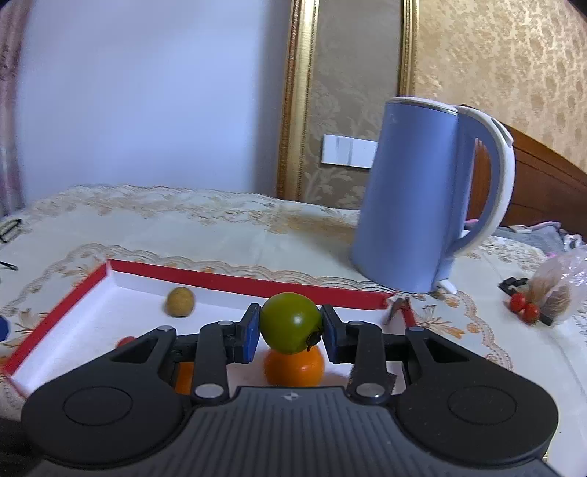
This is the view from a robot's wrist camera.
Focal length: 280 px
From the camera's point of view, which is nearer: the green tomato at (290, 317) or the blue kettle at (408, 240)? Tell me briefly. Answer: The green tomato.
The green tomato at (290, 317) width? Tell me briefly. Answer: Approximately 0.026 m.
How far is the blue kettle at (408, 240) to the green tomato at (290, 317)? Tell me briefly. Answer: Best guess: 0.227 m.
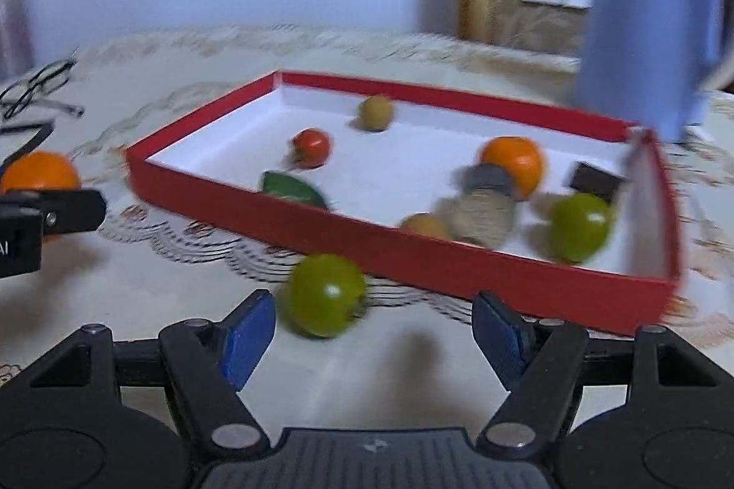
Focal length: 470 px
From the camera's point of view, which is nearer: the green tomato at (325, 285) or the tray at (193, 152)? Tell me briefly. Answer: The green tomato.
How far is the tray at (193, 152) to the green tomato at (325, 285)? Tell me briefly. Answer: Best guess: 0.195 m.
